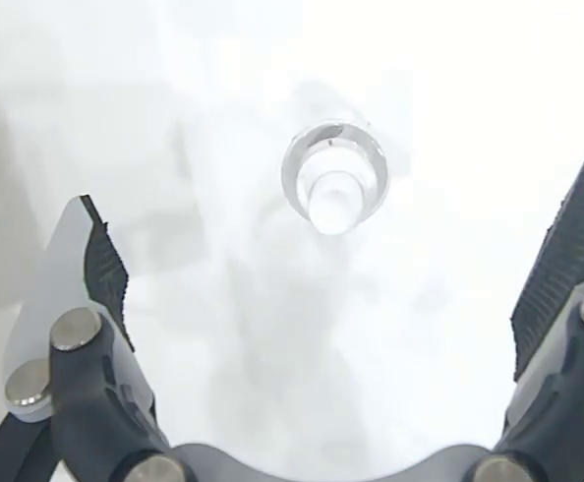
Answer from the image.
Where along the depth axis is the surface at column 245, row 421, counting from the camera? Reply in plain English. Somewhere near 32.6 cm.
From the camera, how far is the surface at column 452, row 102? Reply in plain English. The depth is 24.4 cm.
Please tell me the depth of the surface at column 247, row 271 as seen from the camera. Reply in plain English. I'd estimate 29.0 cm.
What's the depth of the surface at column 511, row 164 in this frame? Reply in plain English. Its depth is about 25.3 cm.
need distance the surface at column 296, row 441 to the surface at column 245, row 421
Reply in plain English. They're about 3.4 cm apart.
